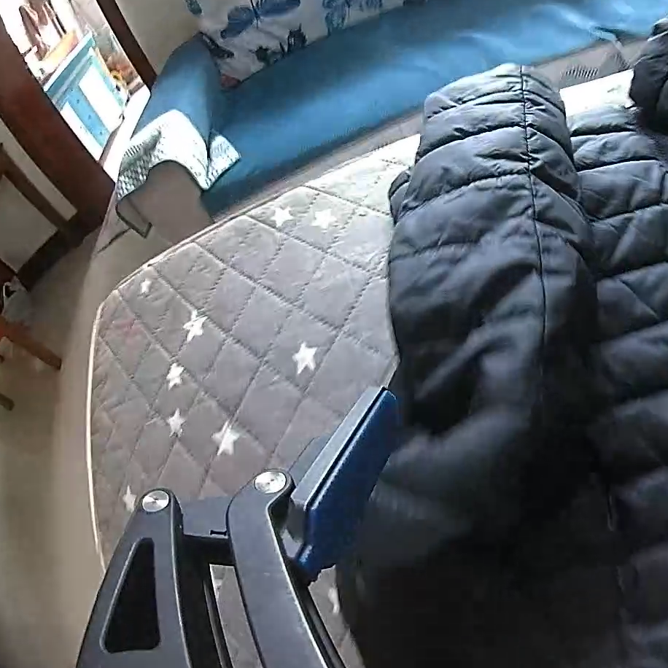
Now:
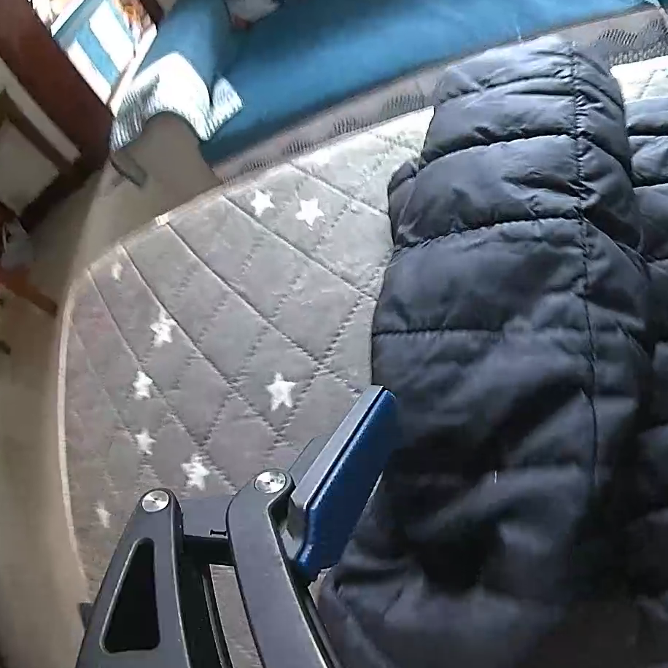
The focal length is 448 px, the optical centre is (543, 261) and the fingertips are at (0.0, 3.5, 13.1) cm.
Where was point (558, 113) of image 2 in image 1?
[512, 113]
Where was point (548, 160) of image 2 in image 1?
[505, 141]
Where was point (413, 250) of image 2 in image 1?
[415, 210]
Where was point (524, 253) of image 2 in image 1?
[492, 197]
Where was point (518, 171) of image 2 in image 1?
[485, 149]
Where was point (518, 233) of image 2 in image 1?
[486, 185]
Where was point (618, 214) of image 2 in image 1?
[559, 175]
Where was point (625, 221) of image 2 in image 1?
[564, 180]
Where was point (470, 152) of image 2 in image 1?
[451, 144]
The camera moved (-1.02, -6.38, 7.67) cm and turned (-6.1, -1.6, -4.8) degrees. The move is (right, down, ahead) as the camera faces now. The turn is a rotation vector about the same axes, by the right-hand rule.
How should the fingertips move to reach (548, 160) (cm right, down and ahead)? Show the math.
Same point in image 1: (505, 141)
Lens distortion: small
Without the rotation = (505, 141) rotated by (6.1, 1.6, 4.8) degrees = (529, 86)
Disparity in y = 86 − 160 = -74 px
Pixels from centre = 86 − 261 = -175 px
Depth = (focal length × move down − pixels from centre × move ahead) / disparity = (448 × (-6.38) − (-175) × 7.67) / (-74) = (-2858.24 − (-1342.25)) / (-74) = -1515.99 / (-74) = 20.5 cm
Right of the camera = (x − centre x) × depth / focal length = (548 − 543) × 20.5 / 448 = 0.2 cm
Down from the camera = (y − centre y) × depth / focal length = (160 − 261) × 20.5 / 448 = -4.6 cm
Offset = (right, down, depth) − fingertips = (0.2, -4.6, 20.5) − (0.0, 3.5, 13.1) = (0.2, -8.1, 7.4) cm
If I closed now, would that point be between the fingertips? no
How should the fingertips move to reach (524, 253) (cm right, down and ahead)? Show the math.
Same point in image 1: (492, 197)
Lens distortion: small
Without the rotation = (492, 197) rotated by (6.1, 1.6, 4.8) degrees = (511, 144)
Disparity in y = 144 − 253 = -109 px
Pixels from centre = 144 − 261 = -117 px
Depth = (focal length × move down − pixels from centre × move ahead) / disparity = (448 × (-6.38) − (-117) × 7.67) / (-109) = (-2858.24 − (-897.39)) / (-109) = -1960.85 / (-109) = 18.0 cm
Right of the camera = (x − centre x) × depth / focal length = (524 − 543) × 18.0 / 448 = -0.8 cm
Down from the camera = (y − centre y) × depth / focal length = (253 − 261) × 18.0 / 448 = -0.3 cm
Offset = (right, down, depth) − fingertips = (-0.8, -0.3, 18.0) − (0.0, 3.5, 13.1) = (-0.8, -3.8, 4.9) cm
If I closed now, would that point be between the fingertips? no
